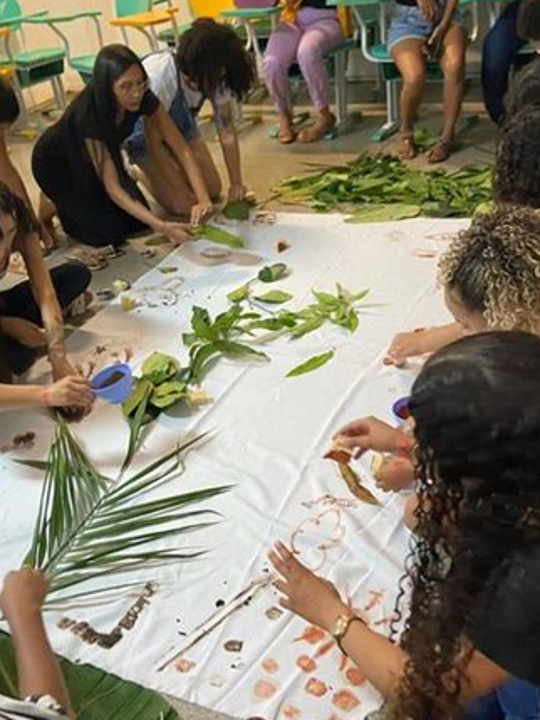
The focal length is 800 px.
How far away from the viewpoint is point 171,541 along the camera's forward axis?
6.45 feet

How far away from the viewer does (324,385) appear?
243 centimetres

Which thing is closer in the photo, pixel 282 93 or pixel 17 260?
pixel 17 260

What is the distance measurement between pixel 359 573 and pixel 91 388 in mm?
984

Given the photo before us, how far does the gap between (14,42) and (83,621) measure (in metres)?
5.56

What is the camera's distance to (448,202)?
11.2 feet

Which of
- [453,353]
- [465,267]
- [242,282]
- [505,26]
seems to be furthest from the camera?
[505,26]

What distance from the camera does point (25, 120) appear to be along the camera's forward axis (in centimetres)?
604

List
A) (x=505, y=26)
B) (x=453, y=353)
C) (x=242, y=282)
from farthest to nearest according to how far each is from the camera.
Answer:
(x=505, y=26) → (x=242, y=282) → (x=453, y=353)

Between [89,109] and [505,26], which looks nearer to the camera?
[89,109]

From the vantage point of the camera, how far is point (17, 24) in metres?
5.41

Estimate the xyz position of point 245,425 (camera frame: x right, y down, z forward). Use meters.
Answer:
(-0.07, 0.19, 2.33)

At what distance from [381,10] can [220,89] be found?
1476mm

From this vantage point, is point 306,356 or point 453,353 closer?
point 453,353

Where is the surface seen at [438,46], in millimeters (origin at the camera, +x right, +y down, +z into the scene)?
(877, -1633, 4169)

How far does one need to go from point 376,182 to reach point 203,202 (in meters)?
0.82

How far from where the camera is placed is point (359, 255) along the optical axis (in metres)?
3.14

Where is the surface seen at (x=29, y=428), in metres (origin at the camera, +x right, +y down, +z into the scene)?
(-0.73, 0.21, 2.43)

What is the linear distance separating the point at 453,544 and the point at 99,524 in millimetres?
1185

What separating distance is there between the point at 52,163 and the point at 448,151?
1970 mm

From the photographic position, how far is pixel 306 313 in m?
2.79

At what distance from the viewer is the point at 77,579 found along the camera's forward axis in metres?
1.86

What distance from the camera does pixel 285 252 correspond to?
3259 millimetres
